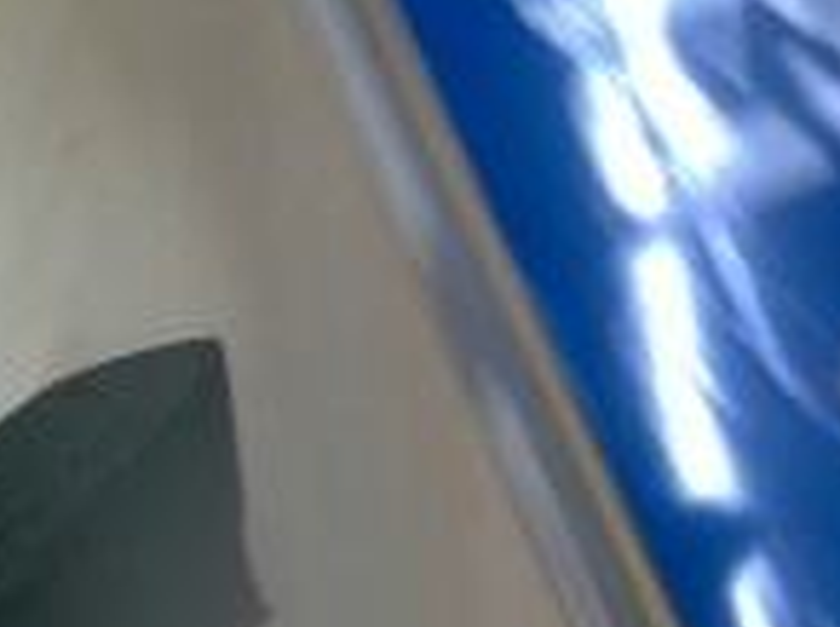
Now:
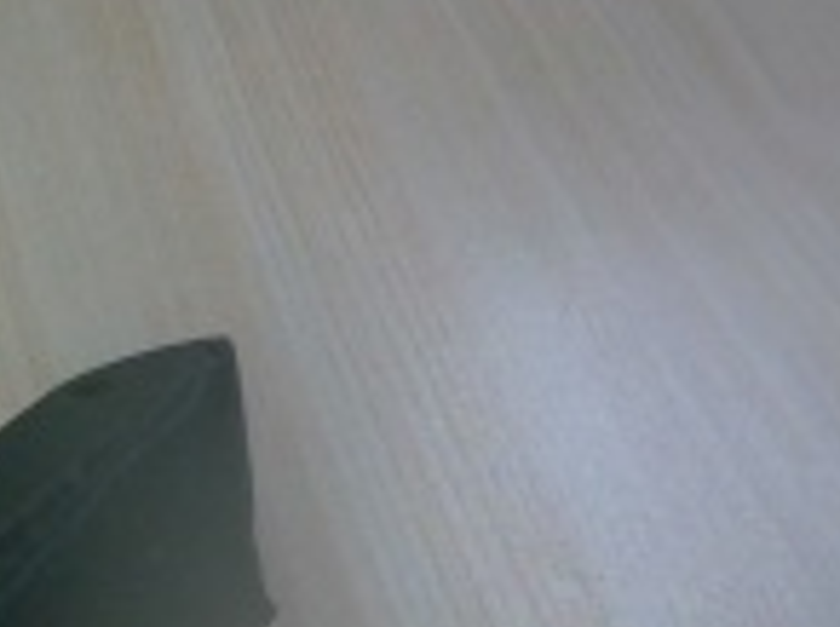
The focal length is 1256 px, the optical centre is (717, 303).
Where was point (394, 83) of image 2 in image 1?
hidden
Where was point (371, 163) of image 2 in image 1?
hidden
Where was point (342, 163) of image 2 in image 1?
hidden
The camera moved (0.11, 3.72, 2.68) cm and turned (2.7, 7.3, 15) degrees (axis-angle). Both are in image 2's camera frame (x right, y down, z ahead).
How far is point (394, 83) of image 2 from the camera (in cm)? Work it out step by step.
Same point in image 1: hidden, so can't triangulate
Depth by eye ≈ 21.2 cm
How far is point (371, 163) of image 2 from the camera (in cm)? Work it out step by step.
Same point in image 1: hidden, so can't triangulate
Depth by eye ≈ 20.3 cm
